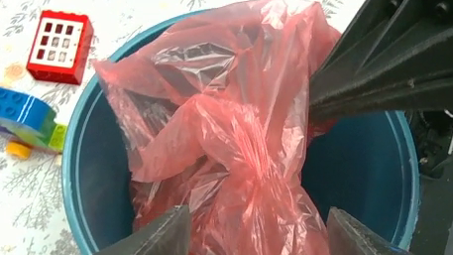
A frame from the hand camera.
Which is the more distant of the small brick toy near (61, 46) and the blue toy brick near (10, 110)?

the small brick toy

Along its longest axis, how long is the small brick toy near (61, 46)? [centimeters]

about 10.1 cm

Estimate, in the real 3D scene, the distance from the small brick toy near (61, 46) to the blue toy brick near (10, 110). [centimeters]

about 17.2 cm

